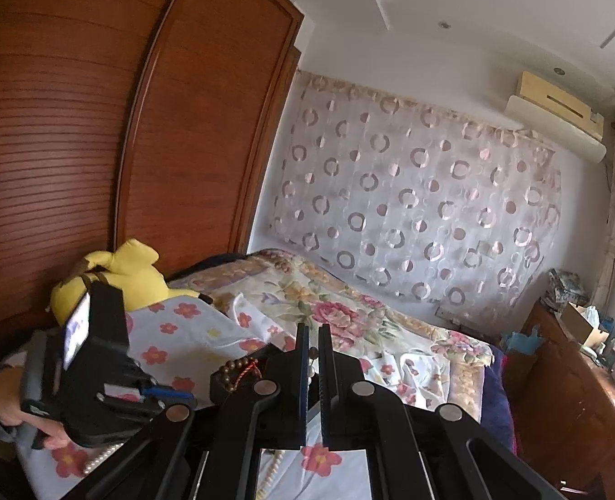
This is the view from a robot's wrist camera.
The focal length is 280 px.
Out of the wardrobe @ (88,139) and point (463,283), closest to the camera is the wardrobe @ (88,139).
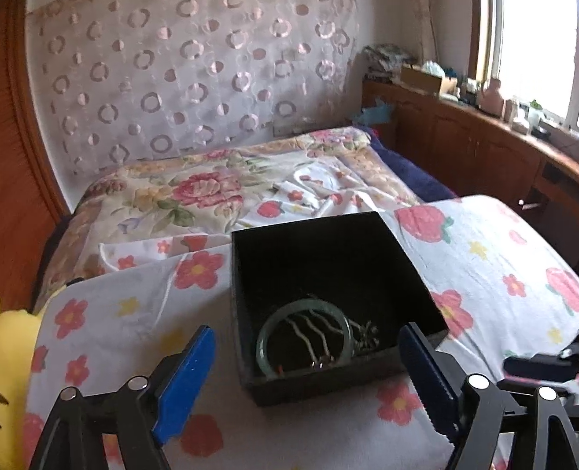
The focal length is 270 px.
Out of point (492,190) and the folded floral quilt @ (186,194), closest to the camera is the folded floral quilt @ (186,194).
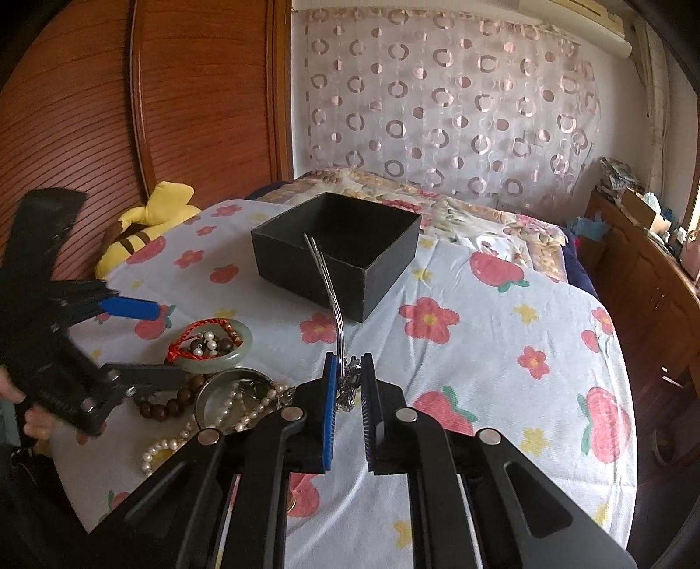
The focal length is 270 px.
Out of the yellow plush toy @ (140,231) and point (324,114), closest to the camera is the yellow plush toy @ (140,231).
